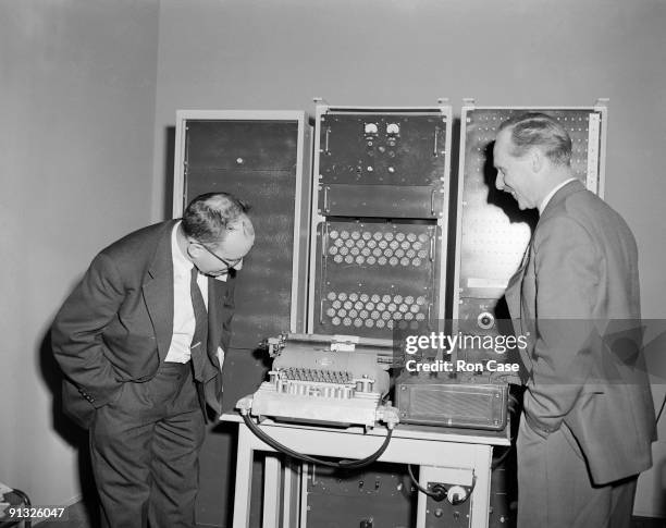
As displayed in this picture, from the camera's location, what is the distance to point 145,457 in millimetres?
2531

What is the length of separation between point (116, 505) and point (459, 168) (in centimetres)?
202

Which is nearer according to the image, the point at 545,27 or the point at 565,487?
the point at 565,487

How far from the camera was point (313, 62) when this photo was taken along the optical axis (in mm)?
4008

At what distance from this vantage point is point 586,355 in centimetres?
196

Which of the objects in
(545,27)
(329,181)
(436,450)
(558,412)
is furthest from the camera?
(545,27)

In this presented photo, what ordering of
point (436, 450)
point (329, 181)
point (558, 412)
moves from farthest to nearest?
point (329, 181) > point (436, 450) > point (558, 412)

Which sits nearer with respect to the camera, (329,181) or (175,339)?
(175,339)

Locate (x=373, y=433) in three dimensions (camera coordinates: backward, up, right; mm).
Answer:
(-2354, -601, 144)

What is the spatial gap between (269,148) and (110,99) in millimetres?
1107

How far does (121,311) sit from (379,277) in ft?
4.05

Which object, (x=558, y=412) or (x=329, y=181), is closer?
(x=558, y=412)

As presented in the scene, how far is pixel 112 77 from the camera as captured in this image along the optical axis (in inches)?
144

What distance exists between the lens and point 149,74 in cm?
409

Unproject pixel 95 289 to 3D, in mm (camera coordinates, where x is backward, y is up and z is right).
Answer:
(-2344, -88, -838)

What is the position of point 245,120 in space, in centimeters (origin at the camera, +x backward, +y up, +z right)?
(-316, 68, -42)

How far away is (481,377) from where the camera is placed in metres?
2.39

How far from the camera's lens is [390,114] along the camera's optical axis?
3.12 metres

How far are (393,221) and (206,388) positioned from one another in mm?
1159

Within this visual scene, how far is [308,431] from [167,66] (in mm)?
2717

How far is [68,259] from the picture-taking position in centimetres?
331

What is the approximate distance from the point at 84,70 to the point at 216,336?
1657 millimetres

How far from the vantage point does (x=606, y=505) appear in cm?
205
